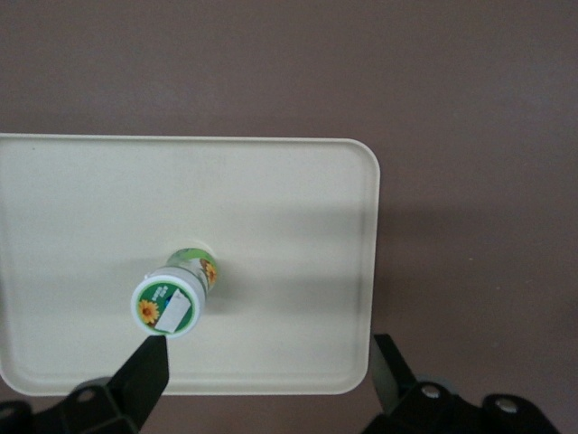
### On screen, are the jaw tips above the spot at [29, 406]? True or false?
true

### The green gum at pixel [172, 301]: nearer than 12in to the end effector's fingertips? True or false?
true

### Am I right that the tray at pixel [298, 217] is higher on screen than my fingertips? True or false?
true

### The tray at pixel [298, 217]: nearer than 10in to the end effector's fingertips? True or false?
true

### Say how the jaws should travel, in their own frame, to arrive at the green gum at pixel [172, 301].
3.3in left, 1.0in down, 4.4in forward

